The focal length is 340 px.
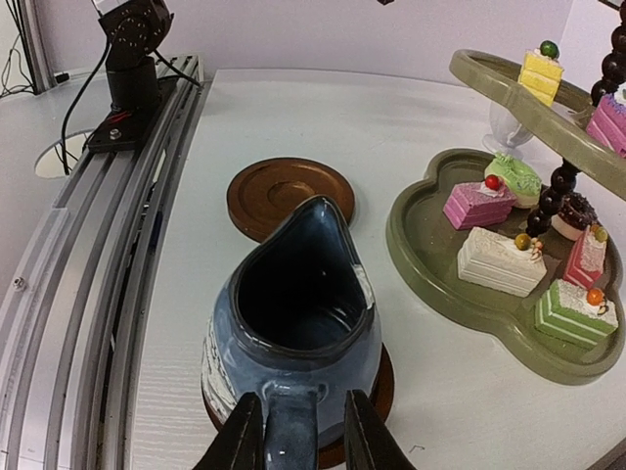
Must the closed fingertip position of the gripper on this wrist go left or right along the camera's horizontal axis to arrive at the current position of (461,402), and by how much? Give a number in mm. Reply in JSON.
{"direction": "right", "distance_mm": 97}

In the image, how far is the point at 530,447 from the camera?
151 millimetres

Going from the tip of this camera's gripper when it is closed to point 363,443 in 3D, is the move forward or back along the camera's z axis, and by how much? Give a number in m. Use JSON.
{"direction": "back", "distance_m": 0.024}

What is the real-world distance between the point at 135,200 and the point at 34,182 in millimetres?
140

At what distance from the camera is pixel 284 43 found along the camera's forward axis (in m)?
0.52

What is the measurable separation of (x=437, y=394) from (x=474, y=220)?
6.29 inches

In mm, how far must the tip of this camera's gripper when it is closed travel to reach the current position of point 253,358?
22

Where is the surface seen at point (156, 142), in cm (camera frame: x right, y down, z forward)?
(-16.4, -10.2, 33.4)

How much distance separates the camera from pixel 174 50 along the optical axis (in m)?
0.50

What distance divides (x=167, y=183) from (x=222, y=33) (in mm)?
348

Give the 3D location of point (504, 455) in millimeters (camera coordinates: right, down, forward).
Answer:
(120, 133, 149)

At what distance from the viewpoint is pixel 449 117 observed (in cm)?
46.7

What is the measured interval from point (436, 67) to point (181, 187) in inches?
21.25

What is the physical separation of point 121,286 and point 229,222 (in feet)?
0.33

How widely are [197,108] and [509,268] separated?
414 mm

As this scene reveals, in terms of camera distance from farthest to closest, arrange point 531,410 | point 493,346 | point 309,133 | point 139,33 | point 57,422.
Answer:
point 309,133 → point 139,33 → point 493,346 → point 531,410 → point 57,422

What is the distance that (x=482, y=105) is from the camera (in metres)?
0.53

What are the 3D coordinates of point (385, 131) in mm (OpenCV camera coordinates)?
(101, -131, 404)

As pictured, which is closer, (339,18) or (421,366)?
(421,366)

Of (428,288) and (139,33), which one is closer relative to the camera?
(428,288)

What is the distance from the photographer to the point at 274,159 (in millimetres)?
318

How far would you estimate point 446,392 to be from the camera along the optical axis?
18.1cm

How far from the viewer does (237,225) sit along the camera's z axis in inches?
10.29

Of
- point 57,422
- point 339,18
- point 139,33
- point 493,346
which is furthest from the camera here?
point 339,18

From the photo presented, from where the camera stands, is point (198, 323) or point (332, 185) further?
point (332, 185)

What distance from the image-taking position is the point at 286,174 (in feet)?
1.00

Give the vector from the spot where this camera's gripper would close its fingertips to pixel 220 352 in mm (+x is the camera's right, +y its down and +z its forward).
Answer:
(-29, -11, 17)
